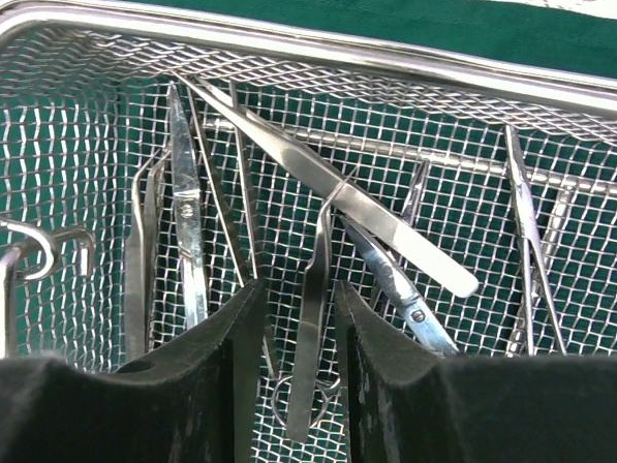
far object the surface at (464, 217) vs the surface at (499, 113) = the surface at (464, 217)
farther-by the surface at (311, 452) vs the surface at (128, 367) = 11 centimetres
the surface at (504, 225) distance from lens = 14 centimetres
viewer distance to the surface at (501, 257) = 15 centimetres
